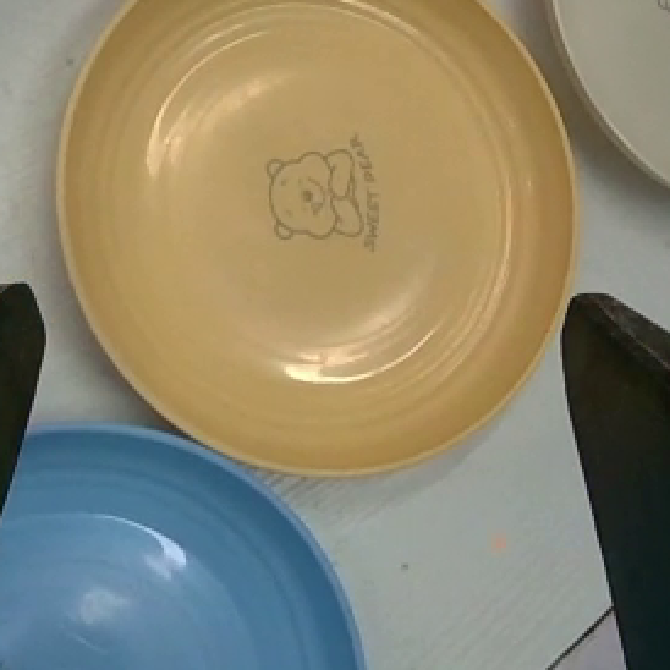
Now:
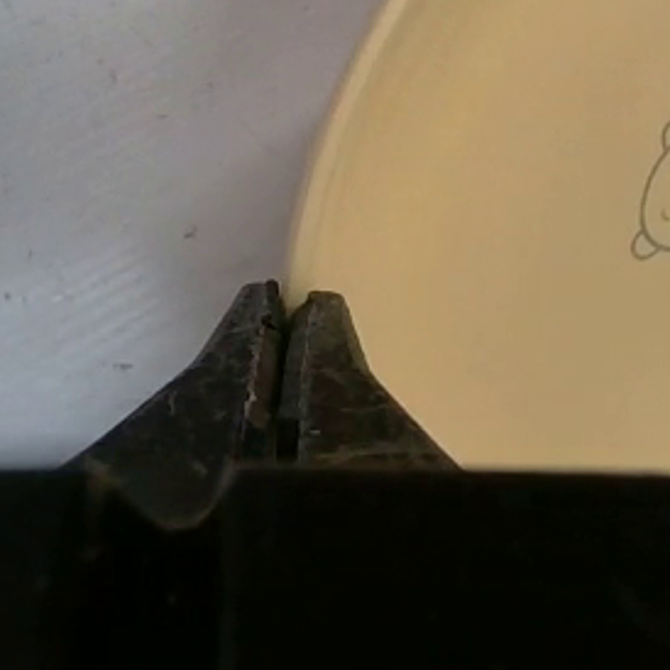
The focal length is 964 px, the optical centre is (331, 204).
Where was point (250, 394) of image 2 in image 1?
on the gripper
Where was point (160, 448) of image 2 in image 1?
on the gripper
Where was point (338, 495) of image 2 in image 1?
on the gripper
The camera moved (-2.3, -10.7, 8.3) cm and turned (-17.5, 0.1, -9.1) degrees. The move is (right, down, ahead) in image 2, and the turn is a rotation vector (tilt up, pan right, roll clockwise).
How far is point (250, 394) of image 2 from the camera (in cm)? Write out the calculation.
Match in image 1: it moves with the camera, so can't triangulate
Estimated depth ~ 9.9 cm
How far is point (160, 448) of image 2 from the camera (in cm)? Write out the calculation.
Match in image 1: it moves with the camera, so can't triangulate
Estimated depth ~ 8.5 cm
